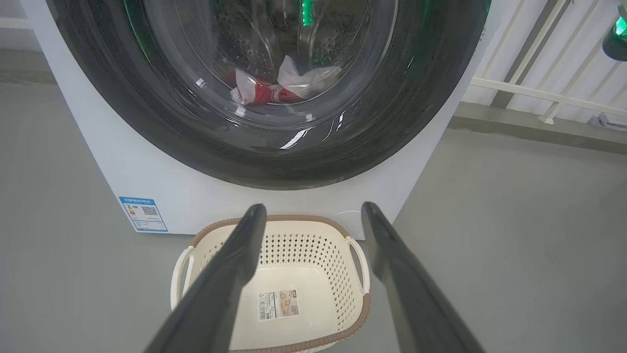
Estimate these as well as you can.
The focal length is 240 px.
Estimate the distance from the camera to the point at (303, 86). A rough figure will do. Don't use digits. Forty-three centimetres.
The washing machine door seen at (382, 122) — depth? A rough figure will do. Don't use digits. Thirty-three centimetres.
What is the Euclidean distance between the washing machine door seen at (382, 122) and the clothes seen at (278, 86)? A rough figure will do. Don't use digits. Twenty centimetres.
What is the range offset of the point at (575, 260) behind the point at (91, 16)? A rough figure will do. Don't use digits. Forty centimetres.
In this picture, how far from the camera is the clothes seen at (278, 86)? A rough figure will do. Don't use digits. Forty-three centimetres.
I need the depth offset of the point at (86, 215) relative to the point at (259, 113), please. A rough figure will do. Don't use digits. Nineteen centimetres.
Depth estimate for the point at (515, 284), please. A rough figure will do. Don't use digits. Fifty-seven centimetres.
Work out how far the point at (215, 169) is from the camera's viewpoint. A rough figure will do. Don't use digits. Thirty-seven centimetres.
